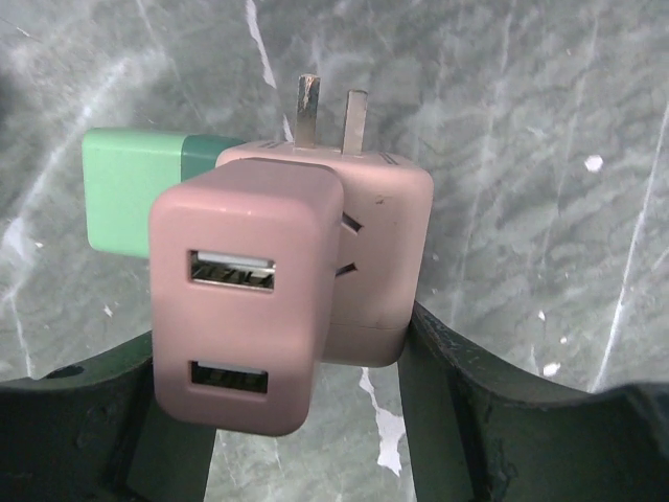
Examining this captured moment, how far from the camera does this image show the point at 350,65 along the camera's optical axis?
0.494 ft

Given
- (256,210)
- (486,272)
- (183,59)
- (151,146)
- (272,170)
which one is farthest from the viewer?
(486,272)

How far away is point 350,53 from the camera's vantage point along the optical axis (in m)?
0.15

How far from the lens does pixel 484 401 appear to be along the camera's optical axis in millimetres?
66

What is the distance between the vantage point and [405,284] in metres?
0.11

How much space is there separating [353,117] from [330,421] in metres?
0.14

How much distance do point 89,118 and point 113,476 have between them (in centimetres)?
12.8

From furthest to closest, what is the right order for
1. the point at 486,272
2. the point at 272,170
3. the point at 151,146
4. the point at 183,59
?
the point at 486,272
the point at 183,59
the point at 151,146
the point at 272,170

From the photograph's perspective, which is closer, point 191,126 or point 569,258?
point 191,126

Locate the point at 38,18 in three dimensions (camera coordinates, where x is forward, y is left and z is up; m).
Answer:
(0.138, 0.101, 0.080)

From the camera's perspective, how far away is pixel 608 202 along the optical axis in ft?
0.57

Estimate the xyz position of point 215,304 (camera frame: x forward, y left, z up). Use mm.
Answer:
(73, 21, -9)

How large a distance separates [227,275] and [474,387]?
0.05 metres

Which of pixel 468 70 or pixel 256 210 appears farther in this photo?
pixel 468 70

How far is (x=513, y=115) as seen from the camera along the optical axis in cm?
16.0

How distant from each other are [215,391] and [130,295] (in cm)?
10.6

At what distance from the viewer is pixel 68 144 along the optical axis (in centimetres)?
14.9

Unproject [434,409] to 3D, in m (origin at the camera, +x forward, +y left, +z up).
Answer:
(0.092, -0.023, -0.035)

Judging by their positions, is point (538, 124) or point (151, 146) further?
point (538, 124)

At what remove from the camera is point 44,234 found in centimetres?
15.6

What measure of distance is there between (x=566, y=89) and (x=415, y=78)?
61 mm

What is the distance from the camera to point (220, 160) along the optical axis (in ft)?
0.34
